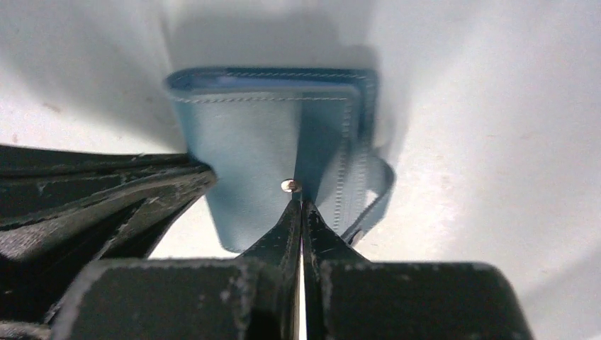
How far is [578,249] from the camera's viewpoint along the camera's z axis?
169 millimetres

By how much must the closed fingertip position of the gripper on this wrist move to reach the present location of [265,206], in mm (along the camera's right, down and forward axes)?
(-18, 0, 2)

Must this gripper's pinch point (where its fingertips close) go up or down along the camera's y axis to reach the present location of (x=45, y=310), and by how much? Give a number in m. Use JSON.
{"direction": "down", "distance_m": 0.028}

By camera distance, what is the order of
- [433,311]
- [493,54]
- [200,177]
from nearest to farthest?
[433,311] < [493,54] < [200,177]

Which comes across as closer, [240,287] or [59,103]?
[240,287]

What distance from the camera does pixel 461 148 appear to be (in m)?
0.132

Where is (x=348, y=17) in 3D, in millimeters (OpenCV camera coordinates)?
(15, -52, 102)

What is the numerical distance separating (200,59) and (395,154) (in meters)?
0.091

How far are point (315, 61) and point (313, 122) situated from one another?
0.073ft

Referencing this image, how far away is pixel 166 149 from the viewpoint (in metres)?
0.150

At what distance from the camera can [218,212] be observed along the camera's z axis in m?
0.157

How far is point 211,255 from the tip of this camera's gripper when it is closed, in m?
0.097

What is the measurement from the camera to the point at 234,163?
13.4 centimetres

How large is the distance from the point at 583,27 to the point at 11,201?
0.176m

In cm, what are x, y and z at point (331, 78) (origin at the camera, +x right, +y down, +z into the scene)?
(1.0, -3.4, 11.2)

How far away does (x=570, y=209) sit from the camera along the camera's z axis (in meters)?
0.150

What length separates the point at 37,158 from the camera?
0.317 ft

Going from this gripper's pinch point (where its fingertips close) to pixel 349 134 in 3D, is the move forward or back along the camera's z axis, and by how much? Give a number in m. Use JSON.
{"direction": "back", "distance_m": 0.030}

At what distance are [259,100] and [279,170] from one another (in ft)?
0.111

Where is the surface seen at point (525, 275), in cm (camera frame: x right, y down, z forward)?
(14.0, 6.6, 19.0)

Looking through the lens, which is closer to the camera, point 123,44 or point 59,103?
point 123,44

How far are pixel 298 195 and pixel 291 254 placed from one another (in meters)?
0.062

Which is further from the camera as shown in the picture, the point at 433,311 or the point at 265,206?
the point at 265,206

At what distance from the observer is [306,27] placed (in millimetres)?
105

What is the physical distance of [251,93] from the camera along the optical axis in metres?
0.111

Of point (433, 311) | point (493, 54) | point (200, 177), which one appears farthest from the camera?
point (200, 177)

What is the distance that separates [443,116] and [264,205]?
3.51 inches
